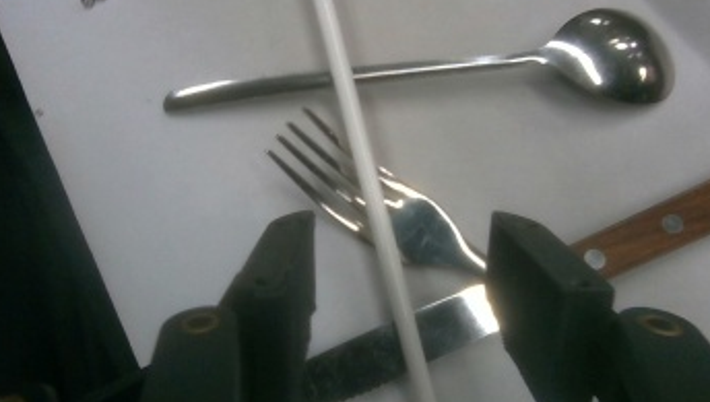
The scene depth at the point at (56, 31) is 17.4 centimetres.
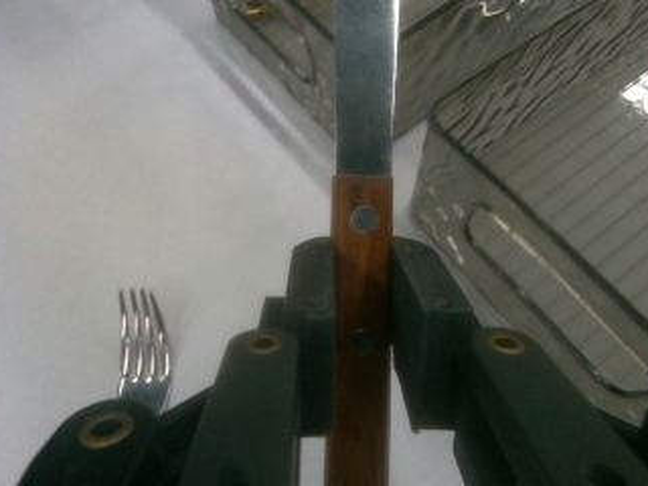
The scene depth at the point at (9, 339) is 21.4 centimetres.
